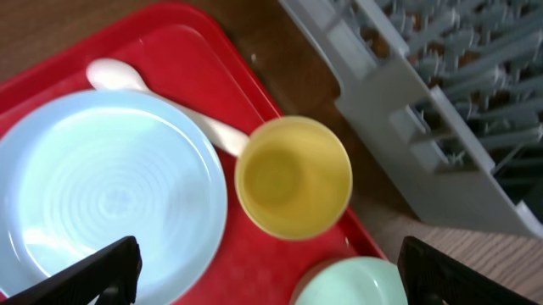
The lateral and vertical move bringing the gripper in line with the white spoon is 5.3 inches to the left and 1.1 inches up.
